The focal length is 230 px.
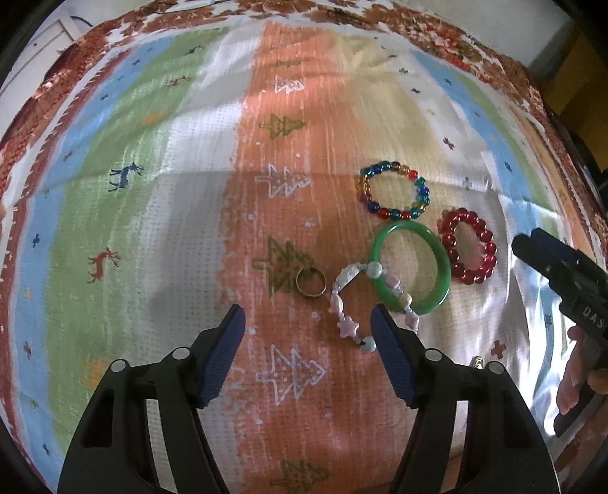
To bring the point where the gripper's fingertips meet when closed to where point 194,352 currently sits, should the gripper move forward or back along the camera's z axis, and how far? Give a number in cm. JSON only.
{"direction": "back", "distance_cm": 5.6}

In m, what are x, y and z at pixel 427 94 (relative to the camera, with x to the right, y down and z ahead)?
(0.178, -0.233, 0.257)

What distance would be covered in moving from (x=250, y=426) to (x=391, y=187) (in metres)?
0.206

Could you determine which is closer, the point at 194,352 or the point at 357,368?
the point at 194,352

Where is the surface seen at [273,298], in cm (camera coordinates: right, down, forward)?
(-2.1, 2.9, 14.0)

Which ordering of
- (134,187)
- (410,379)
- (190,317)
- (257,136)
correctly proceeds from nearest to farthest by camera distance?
1. (410,379)
2. (190,317)
3. (134,187)
4. (257,136)

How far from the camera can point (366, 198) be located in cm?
17.7

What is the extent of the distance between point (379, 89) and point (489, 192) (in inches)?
7.36

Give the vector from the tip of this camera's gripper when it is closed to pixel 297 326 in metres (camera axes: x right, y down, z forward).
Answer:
(-0.006, 0.011, 0.007)

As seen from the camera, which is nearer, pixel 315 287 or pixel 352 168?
pixel 315 287

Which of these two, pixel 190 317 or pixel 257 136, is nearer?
pixel 190 317

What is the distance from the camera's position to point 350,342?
0.139 meters

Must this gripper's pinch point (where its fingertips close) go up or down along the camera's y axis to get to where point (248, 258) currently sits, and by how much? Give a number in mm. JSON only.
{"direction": "up", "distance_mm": 30}

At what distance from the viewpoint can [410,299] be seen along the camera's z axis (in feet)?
0.451

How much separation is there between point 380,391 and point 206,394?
116mm

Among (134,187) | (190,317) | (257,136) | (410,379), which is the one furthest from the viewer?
(257,136)

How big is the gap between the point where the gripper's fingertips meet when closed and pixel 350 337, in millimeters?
35

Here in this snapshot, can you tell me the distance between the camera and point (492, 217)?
0.640 ft

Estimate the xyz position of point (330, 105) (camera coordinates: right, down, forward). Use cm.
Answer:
(2.4, -15.4, 21.1)

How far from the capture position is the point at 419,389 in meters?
0.061

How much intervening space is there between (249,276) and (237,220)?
4.1 cm

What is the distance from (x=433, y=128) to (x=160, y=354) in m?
0.340

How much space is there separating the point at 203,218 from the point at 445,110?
0.339 meters

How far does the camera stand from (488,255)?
0.175m

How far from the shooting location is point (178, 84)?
19.7cm

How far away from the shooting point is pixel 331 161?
7.26 inches

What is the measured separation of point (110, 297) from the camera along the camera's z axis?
118 mm
